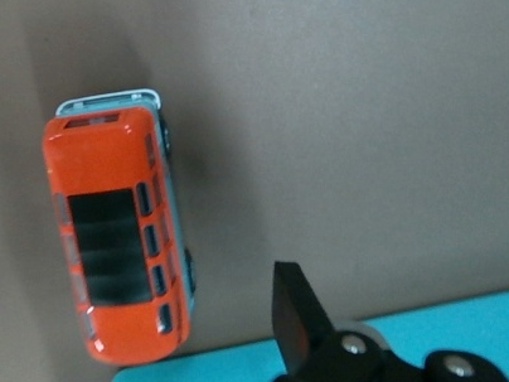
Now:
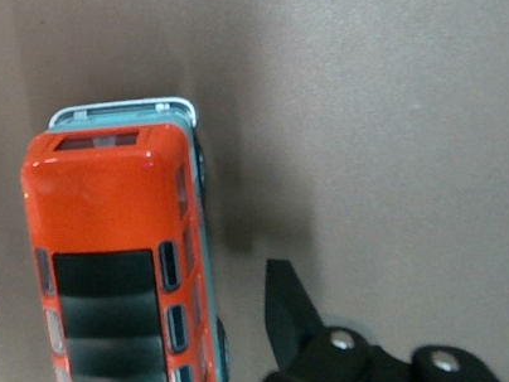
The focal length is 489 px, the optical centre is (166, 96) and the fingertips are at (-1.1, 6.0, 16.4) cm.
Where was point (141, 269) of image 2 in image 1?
[125, 202]
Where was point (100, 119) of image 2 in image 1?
[92, 106]
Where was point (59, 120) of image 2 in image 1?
[64, 109]
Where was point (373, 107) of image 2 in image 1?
[285, 88]
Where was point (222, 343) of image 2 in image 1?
[188, 263]
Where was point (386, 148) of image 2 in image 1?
[297, 115]
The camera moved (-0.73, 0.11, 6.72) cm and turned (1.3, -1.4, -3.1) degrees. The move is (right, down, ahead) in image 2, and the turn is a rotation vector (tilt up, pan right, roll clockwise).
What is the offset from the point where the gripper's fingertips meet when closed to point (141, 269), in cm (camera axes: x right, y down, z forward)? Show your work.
Same point in image 1: (125, 202)
Lens distortion: small
With the camera's turn undone = (125, 202) rotated by (-1.3, 1.4, 3.1) degrees = (131, 211)
Shift in y = 211 − 269 = -58 px
Pixels from centre = 211 − 96 = 115 px
Depth = (focal length × move down − pixels from centre × move ahead) ÷ shift = (489 × 0.11 − 115 × 6.72) ÷ (-58) = (53.79 − 772.8) ÷ (-58) = -719.01 ÷ (-58) = 12.4 cm
Right of the camera = (x − centre x) × depth ÷ focal length = (141 − 166) × 12.4 ÷ 489 = -0.6 cm
Down from the camera = (y − centre y) × depth ÷ focal length = (269 − 96) × 12.4 ÷ 489 = 4.4 cm
From the fingertips = (right, down, depth) − fingertips = (-0.6, 4.4, 12.4) − (-1.1, 6.0, 16.4) = (0.5, -1.6, -4.0) cm
Between the fingers? no
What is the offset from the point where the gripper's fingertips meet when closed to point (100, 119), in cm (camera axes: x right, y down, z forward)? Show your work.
Same point in image 1: (92, 106)
Lens distortion: small
With the camera's turn undone = (92, 106) rotated by (-1.3, 1.4, 3.1) degrees = (103, 113)
Shift in y = 113 − 119 = -6 px, too small to triangulate
Estimated depth ≈ 14.8 cm
Right of the camera = (x − centre x) × depth ÷ focal length = (100 − 166) × 14.8 ÷ 489 = -2.0 cm
Down from the camera = (y − centre y) × depth ÷ focal length = (119 − 96) × 14.8 ÷ 489 = 0.7 cm
From the fingertips = (right, down, depth) − fingertips = (-2.0, 0.7, 14.8) − (-1.1, 6.0, 16.4) = (-0.9, -5.3, -1.6) cm
Between the fingers? no
